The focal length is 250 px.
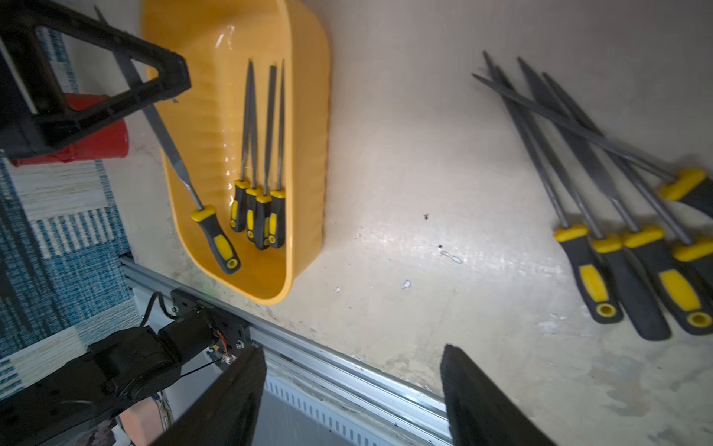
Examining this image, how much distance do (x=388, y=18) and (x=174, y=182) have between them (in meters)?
0.248

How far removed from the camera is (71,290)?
1.687ft

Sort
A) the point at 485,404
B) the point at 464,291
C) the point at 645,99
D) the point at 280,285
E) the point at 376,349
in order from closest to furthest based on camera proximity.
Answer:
1. the point at 485,404
2. the point at 645,99
3. the point at 464,291
4. the point at 280,285
5. the point at 376,349

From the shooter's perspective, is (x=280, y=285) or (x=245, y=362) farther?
(x=280, y=285)

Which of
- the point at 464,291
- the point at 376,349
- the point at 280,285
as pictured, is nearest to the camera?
the point at 464,291

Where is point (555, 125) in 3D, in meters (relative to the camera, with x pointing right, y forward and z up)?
(0.124, 0.153, 0.054)

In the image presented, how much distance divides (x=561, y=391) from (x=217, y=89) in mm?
410

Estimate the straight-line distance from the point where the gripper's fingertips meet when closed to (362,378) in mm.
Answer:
242

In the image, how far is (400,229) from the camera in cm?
22.1

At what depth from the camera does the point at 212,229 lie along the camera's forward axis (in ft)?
0.732

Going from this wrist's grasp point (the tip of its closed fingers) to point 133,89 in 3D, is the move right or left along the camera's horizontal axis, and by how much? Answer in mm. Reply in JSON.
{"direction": "left", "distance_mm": 124}

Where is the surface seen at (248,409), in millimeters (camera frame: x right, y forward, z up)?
(-35, 84, -59)

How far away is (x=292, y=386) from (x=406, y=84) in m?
0.391

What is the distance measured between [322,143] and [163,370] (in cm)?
35.5

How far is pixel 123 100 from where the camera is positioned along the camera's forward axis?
13.8 centimetres

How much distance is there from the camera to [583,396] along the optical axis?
18.7 centimetres

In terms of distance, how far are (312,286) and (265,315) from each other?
0.115 meters

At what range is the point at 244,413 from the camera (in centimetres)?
8.1

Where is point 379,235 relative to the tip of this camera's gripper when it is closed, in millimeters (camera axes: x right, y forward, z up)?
(24, 137, 38)

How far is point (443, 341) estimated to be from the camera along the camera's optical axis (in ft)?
0.760

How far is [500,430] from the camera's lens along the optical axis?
0.060 metres

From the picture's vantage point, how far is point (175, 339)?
1.223 ft

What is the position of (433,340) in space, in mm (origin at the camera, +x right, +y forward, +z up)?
(77, 236, -105)

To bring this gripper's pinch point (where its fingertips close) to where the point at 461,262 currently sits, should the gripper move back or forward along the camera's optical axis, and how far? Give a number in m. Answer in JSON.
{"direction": "forward", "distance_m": 0.108}

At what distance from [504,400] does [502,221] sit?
5.48 inches

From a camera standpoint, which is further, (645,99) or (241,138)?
(241,138)

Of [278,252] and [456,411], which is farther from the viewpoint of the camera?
[278,252]
